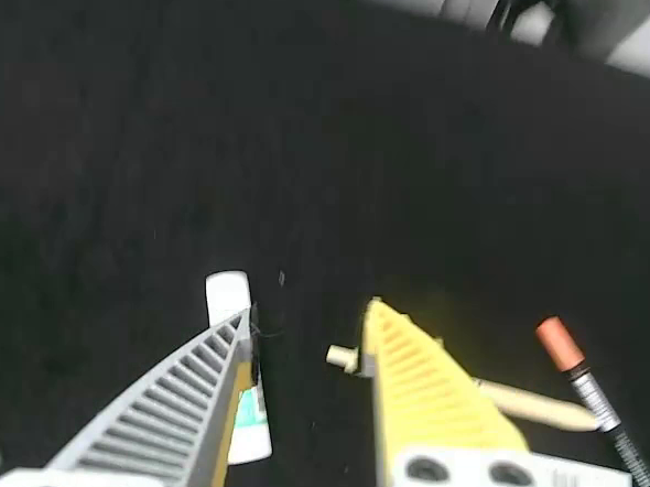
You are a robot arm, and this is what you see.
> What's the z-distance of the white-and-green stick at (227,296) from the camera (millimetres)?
244 mm
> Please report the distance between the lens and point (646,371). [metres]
0.278 m
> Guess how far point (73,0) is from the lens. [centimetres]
28.8 cm
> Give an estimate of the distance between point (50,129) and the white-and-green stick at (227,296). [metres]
0.130 m
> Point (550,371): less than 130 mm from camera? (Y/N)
N
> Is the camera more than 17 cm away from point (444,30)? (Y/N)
Y
